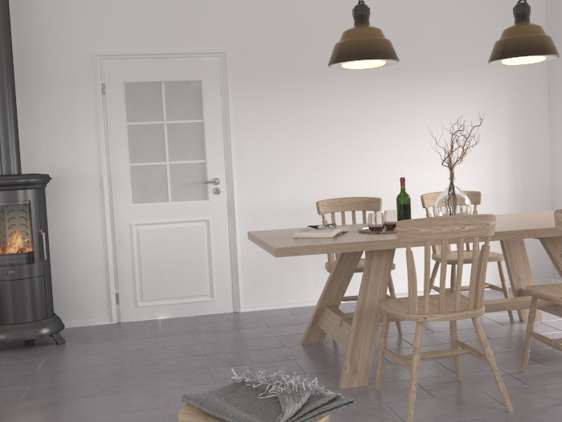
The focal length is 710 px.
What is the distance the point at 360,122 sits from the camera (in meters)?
5.82

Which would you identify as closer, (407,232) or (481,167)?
(407,232)

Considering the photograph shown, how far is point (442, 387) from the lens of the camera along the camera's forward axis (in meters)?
3.60

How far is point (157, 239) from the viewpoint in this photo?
219 inches

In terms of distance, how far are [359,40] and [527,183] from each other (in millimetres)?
2852

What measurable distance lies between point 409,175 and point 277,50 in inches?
58.8

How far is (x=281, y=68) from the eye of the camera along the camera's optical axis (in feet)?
18.6

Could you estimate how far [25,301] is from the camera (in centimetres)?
485

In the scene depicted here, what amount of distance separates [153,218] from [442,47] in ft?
9.02

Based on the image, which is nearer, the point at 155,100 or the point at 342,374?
the point at 342,374

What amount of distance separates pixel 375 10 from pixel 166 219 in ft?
7.82

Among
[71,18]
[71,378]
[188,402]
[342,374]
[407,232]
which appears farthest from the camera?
[71,18]

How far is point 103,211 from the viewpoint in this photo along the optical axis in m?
5.48

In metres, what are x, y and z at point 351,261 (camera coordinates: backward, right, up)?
(-4.42, 0.44, -0.31)

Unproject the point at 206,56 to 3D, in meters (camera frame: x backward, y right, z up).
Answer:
(-5.57, -0.58, 1.21)

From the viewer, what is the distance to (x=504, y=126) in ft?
19.9

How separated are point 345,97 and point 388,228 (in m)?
1.87

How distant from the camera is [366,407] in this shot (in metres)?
3.35

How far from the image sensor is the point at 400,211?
4.10 meters

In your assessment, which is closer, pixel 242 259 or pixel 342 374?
pixel 342 374

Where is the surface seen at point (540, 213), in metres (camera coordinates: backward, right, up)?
(-4.74, 1.73, -0.02)

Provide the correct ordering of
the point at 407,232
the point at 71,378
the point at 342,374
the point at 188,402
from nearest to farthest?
the point at 188,402 → the point at 407,232 → the point at 342,374 → the point at 71,378

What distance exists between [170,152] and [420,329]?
2.97 m
